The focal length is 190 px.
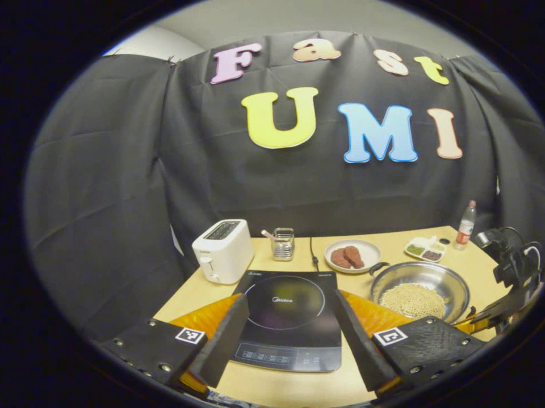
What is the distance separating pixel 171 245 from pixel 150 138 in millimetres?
662

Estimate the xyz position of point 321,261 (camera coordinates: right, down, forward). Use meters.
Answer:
(0.175, 0.241, 0.620)

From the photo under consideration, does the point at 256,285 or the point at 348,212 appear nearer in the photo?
the point at 256,285

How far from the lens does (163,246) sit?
0.807 metres

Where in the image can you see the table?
(281, 388)

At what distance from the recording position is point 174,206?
0.958 metres

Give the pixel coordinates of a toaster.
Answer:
[223, 250]

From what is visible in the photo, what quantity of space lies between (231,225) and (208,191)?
32.4cm

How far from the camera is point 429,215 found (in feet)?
2.261

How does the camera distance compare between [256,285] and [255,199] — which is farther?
[255,199]

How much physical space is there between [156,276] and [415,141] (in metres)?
1.485

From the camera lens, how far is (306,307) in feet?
1.188

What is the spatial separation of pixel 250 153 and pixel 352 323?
2.670ft

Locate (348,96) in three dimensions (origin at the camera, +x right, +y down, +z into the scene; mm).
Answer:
(325, -562, 638)

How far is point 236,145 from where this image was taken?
80.5 cm

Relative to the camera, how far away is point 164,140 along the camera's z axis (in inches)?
33.80

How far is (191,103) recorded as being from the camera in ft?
2.577

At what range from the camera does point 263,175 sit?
81.7cm

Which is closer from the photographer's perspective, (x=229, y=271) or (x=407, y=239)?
(x=229, y=271)
